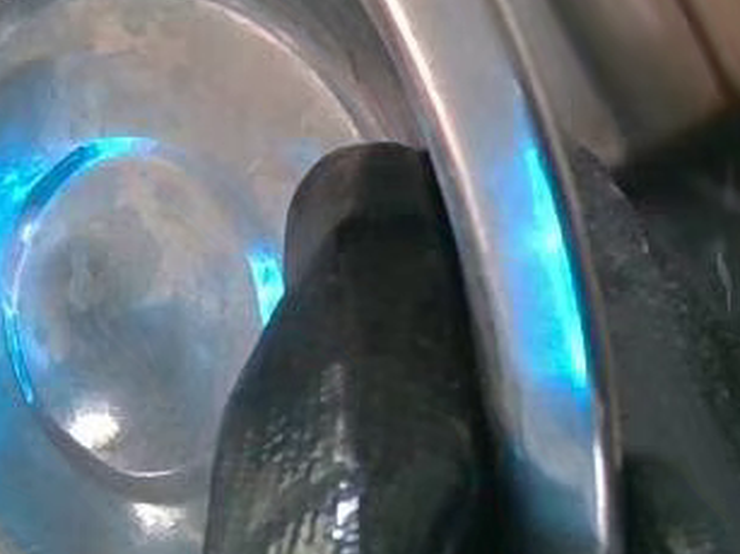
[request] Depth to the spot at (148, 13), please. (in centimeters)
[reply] The depth is 11.6cm.
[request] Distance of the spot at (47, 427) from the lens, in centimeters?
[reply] Estimated at 13.3cm.
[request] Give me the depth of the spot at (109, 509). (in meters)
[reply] It's about 0.131m away.
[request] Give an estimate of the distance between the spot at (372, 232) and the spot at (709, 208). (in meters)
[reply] Approximately 0.204m.
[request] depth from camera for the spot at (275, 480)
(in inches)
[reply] That's 2.2in.
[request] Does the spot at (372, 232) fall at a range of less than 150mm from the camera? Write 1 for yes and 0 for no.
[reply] 1
